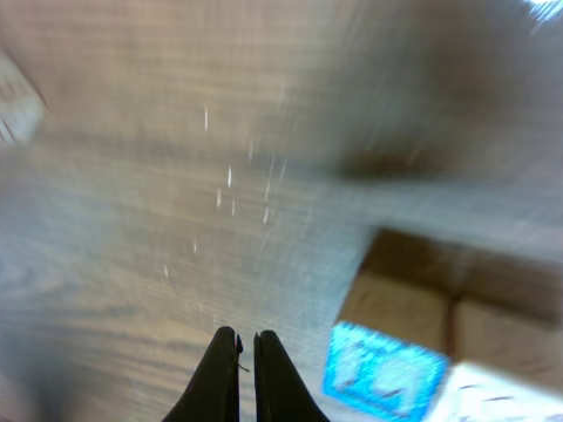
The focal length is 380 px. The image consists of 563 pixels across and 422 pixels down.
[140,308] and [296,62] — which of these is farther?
[140,308]

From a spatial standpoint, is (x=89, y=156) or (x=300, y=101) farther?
(x=89, y=156)

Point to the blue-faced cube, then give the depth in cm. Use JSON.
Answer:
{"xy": [384, 366], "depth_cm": 11.1}

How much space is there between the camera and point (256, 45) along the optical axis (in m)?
0.122

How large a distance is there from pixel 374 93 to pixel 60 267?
19.4 cm

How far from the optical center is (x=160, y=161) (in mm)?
154

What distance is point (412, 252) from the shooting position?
5.02 inches

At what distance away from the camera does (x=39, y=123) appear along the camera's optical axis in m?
0.173

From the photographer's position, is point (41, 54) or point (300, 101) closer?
point (300, 101)

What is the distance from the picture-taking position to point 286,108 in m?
0.126

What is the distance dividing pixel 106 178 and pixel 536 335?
0.568ft

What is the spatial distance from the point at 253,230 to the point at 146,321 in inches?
3.63

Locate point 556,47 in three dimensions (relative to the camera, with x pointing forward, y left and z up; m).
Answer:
(0.095, -0.066, 0.040)

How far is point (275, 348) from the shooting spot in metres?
0.079

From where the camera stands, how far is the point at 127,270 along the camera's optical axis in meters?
0.187

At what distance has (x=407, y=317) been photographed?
11.8 cm

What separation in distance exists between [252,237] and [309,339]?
0.049 m

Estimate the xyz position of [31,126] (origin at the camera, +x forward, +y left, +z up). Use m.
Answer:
(0.171, 0.118, 0.040)
